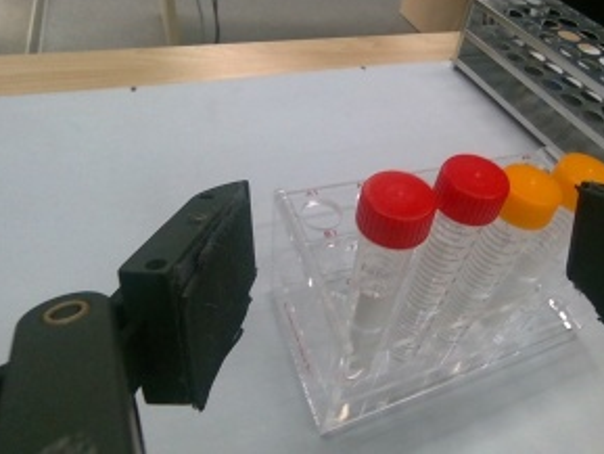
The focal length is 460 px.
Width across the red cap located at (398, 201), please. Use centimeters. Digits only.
2
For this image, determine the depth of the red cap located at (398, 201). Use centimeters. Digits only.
12
